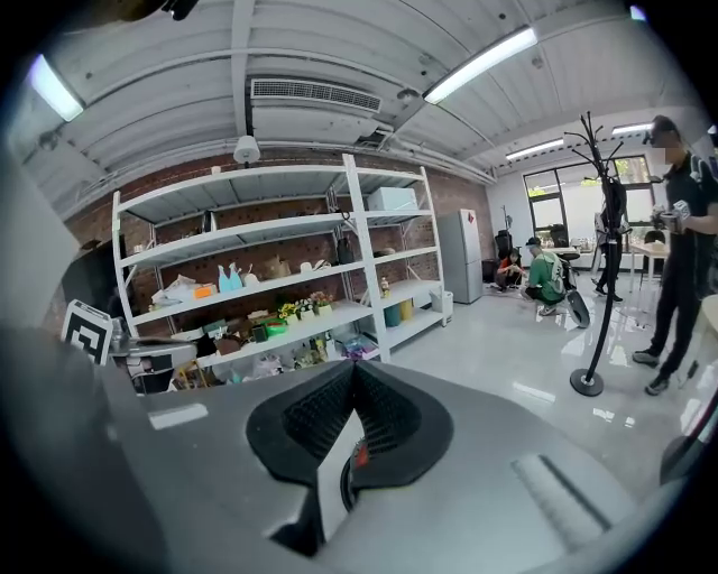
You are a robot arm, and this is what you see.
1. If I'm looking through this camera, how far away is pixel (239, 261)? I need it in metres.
1.45
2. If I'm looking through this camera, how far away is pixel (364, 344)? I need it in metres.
1.50
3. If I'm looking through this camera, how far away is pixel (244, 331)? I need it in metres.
1.15
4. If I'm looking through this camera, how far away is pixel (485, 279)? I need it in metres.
3.27
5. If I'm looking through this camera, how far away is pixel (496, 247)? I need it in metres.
3.99
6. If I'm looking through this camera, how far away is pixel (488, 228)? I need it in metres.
3.80
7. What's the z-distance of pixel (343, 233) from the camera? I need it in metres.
1.88
